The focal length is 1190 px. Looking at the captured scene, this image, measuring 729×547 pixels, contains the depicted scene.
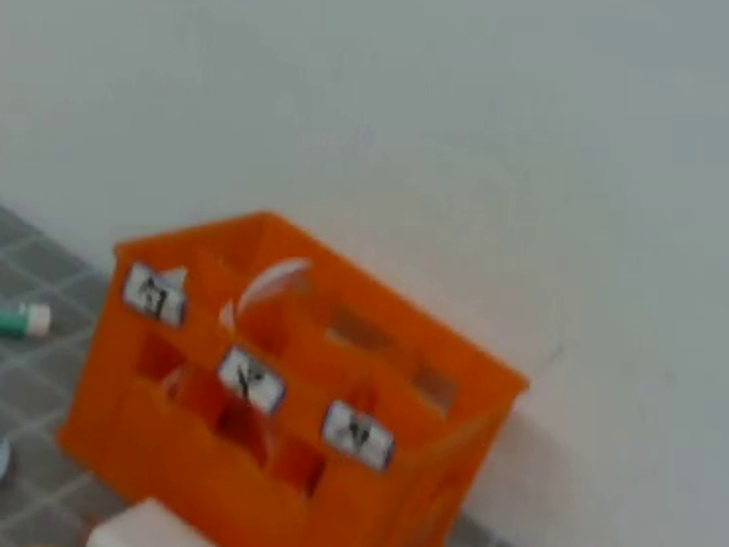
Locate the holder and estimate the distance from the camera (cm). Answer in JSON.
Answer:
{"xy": [275, 411], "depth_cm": 56.7}

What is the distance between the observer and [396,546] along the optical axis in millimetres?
594

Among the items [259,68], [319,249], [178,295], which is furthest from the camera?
[259,68]

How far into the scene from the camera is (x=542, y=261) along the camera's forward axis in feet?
2.256

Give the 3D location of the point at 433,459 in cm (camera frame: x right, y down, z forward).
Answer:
(3.2, 8.6, 55.9)

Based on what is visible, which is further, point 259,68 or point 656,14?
point 259,68

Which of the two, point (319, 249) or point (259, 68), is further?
point (259, 68)

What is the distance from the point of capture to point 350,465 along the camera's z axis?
555 mm

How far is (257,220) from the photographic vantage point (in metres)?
0.718

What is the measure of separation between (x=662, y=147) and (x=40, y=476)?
0.368 metres

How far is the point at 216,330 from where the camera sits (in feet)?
1.892

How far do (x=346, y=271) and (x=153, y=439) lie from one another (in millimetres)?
141

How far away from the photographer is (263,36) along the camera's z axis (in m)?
0.753

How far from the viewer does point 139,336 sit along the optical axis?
0.610 meters

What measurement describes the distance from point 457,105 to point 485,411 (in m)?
0.196

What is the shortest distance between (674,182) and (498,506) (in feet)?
0.742

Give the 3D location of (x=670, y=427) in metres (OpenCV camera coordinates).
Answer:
(0.171, 0.086, 0.666)

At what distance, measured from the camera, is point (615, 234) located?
2.174ft
